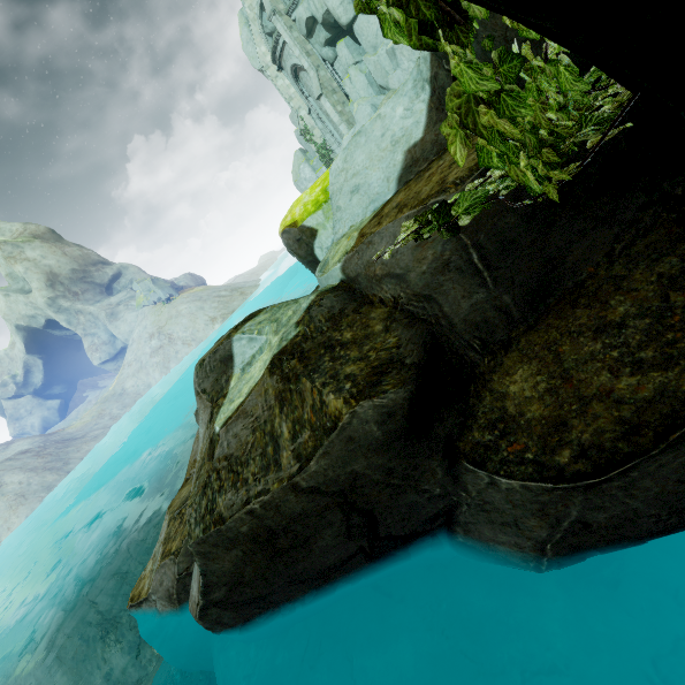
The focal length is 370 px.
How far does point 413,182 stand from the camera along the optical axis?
3.81m

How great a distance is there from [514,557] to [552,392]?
3.91ft

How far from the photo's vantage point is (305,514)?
295 cm

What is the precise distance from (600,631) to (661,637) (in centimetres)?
31

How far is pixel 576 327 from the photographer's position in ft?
8.15

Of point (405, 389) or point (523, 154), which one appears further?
point (405, 389)

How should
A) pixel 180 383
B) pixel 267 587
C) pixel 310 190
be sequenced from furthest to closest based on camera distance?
pixel 180 383
pixel 310 190
pixel 267 587

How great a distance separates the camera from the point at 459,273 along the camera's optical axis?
118 inches

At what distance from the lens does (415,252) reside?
320cm

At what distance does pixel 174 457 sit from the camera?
2889 cm

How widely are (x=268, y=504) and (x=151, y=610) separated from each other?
401 centimetres

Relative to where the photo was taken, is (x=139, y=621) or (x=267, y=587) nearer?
(x=267, y=587)

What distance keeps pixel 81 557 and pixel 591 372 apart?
95.7 ft

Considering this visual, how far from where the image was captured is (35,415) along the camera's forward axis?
56.3 metres

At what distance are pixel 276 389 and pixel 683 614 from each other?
10.3 ft

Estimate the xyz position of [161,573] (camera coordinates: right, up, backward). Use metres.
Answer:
(-2.38, -3.06, -4.85)

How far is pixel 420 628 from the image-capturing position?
9.88 feet

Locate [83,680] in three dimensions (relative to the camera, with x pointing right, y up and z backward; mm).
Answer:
(-12656, -16575, -17921)

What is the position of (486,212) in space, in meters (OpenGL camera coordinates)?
(1.08, 0.97, -2.76)

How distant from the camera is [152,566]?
564 cm

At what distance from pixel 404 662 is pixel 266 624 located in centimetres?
155

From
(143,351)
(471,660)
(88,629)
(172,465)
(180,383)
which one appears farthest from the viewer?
(143,351)

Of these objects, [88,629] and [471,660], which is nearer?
[471,660]
